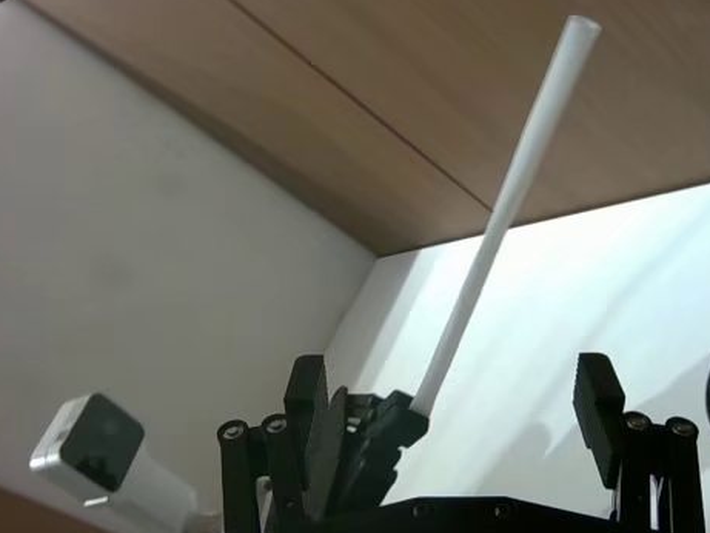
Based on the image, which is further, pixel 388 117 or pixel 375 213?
pixel 375 213

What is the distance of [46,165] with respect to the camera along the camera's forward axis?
0.865 metres

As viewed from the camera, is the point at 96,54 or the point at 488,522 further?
the point at 96,54

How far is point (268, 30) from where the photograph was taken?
2.053 feet

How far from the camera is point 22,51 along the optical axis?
0.856 meters

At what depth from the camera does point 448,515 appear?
120 millimetres

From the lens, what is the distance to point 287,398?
6.14 inches

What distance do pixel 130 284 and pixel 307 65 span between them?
443 mm

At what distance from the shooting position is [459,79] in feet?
1.775

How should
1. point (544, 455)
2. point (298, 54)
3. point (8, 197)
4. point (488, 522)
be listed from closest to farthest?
point (488, 522) < point (544, 455) < point (298, 54) < point (8, 197)

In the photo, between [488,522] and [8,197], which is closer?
[488,522]

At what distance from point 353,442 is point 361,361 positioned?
0.579 m

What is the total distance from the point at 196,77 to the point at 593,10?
21.91 inches

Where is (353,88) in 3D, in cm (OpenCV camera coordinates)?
(-0.1, -19.0, 64.1)

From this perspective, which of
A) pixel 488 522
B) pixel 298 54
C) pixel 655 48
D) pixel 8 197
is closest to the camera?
pixel 488 522

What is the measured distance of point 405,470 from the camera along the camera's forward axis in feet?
2.091

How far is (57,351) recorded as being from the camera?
2.839ft

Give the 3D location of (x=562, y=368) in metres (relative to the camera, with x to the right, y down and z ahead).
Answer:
(0.182, 0.090, 0.520)

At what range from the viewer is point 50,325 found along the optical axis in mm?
861

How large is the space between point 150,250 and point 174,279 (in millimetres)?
55

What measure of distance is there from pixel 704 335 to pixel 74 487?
40.7 centimetres

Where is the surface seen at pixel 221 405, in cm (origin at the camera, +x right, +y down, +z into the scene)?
(-20.1, 21.1, 95.0)

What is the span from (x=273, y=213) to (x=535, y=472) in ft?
2.070
